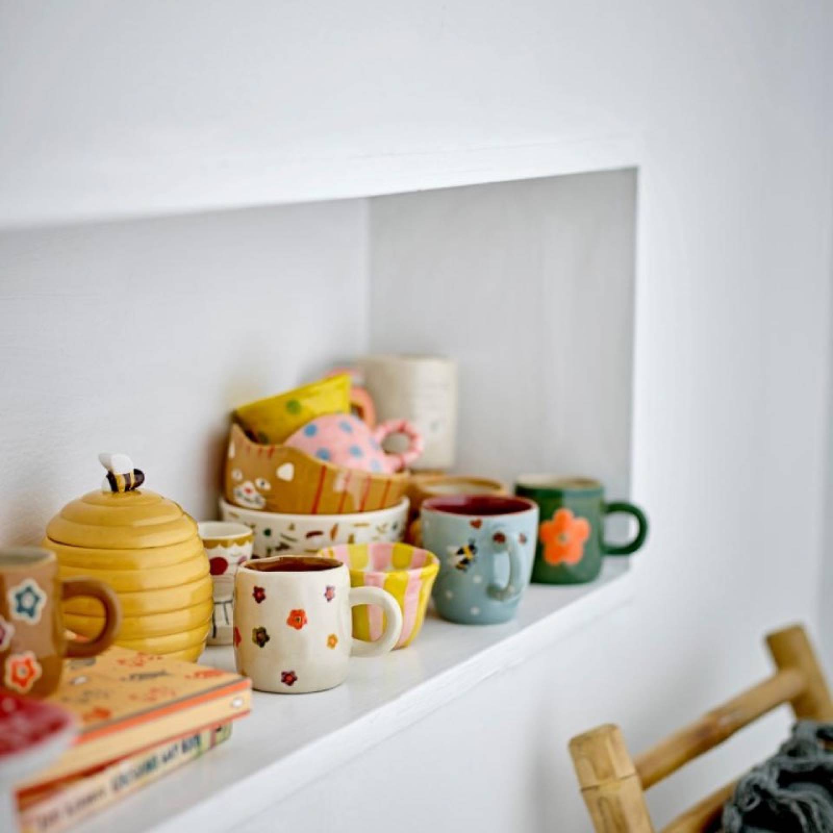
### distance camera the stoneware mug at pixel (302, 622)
139 cm or so.

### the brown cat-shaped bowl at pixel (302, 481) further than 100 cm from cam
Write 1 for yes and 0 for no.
1

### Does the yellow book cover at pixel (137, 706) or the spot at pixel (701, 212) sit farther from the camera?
Looks like the spot at pixel (701, 212).

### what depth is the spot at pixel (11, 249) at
Roughly 141 cm from the viewpoint.

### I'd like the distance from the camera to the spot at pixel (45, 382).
Roughly 145 cm.

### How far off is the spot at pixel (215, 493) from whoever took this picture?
167 cm, roughly.

